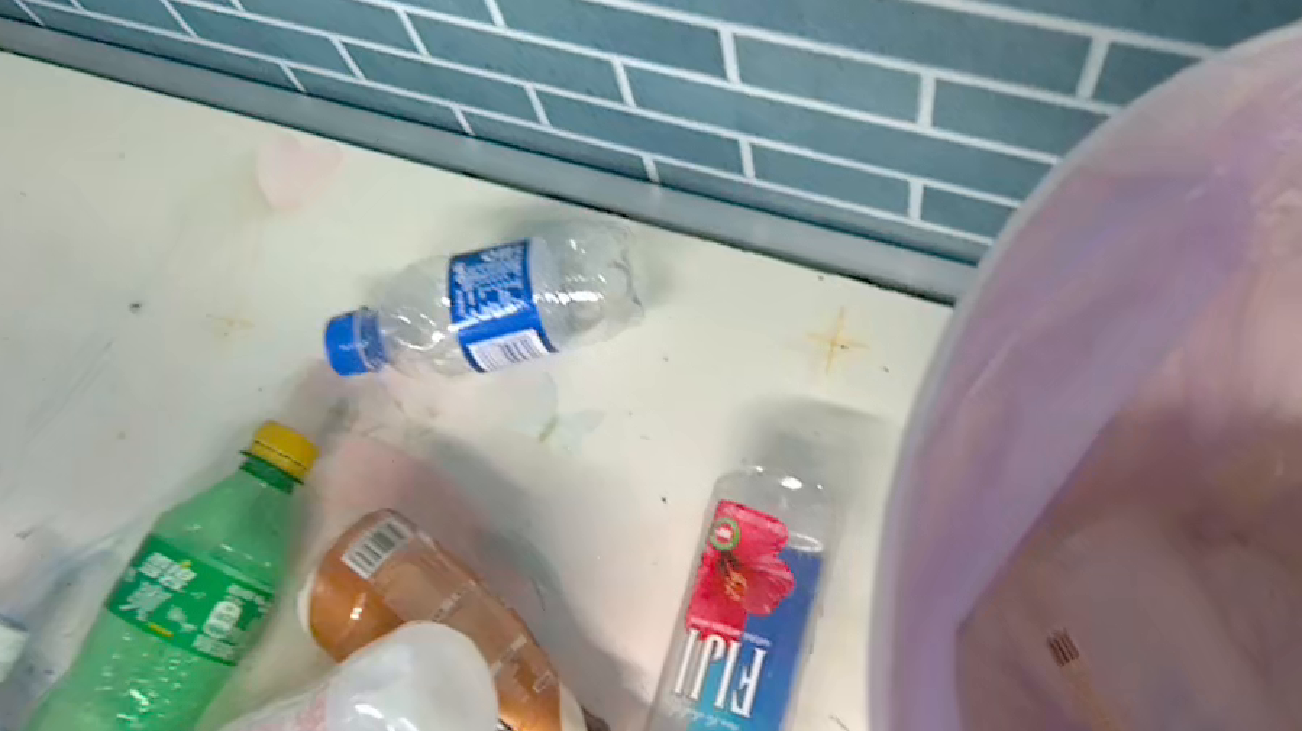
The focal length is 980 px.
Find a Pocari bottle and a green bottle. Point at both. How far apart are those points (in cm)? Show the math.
Pocari bottle: pixel (494, 307), depth ≈ 46.7 cm
Green bottle: pixel (118, 717), depth ≈ 40.2 cm
Gap in the image plane ≈ 20.7 cm
Depth gap = 46.7 - 40.2 = 6.5 cm
Straight-line distance = √(gap in the image plane² + depth gap²) = √(20.7² + 6.5²) = 21.7 cm
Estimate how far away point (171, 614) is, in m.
0.413
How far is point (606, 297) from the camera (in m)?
0.476
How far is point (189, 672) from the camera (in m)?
0.415
